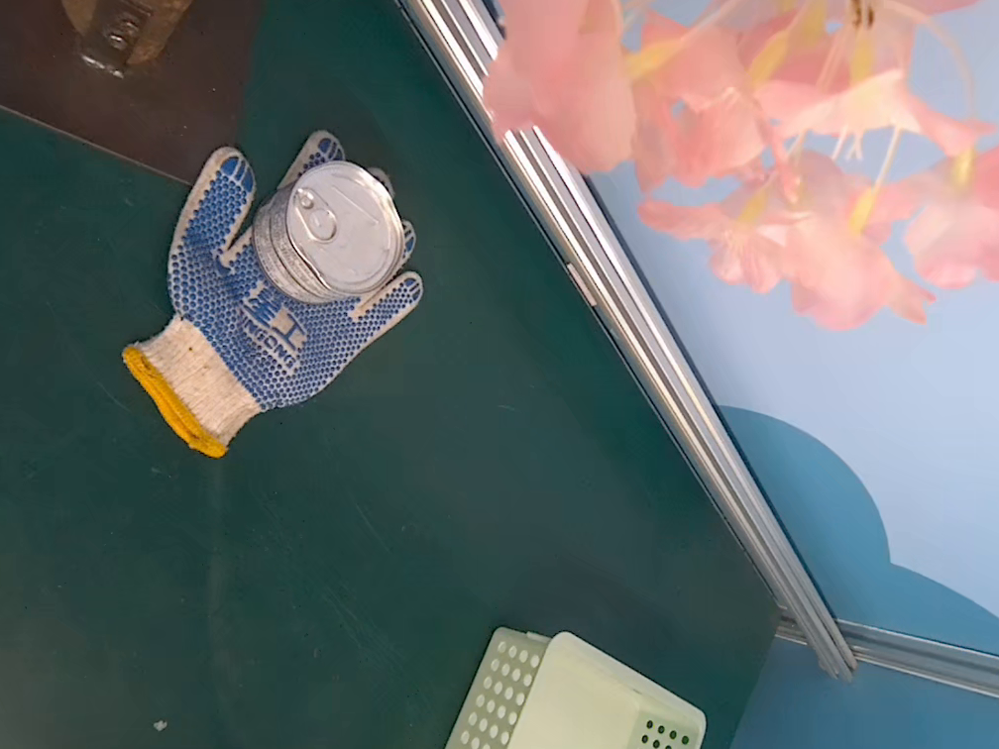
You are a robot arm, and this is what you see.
1. After the wrist spins the camera 360 degrees about its viewing axis, where does the blue-dotted glove appear, left or right?
left
2. If the camera pans right, does the blue-dotted glove leave the frame earlier or later than whatever is at the centre right now?
earlier
